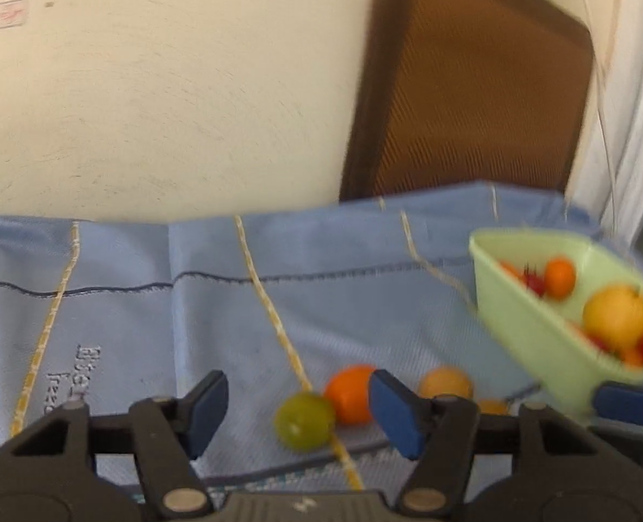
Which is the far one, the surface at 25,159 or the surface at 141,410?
The surface at 25,159
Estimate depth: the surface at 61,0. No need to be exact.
23 cm
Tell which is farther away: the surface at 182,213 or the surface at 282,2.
The surface at 182,213
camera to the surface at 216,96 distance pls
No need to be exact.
33 cm
